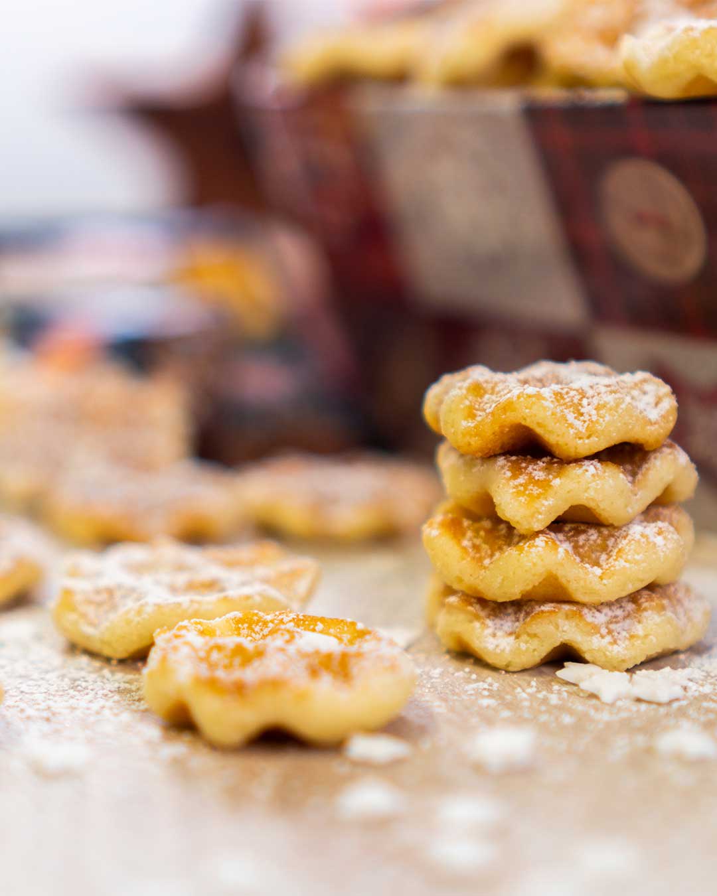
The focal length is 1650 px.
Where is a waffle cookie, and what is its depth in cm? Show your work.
Position in the image: (570, 625)
Opposite edges: (433, 625), (707, 622)
Size in pixels = sqrt((707 - 433)**2 + (625 - 622)**2) = 274 px
Physical size ~ 5.0 cm
Distance from the camera = focal length * physical size / size in pixels = 1650 * 5.0 / 274 = 30.1 cm
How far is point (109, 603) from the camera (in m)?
0.320
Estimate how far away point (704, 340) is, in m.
0.365
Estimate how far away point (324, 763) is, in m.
0.268
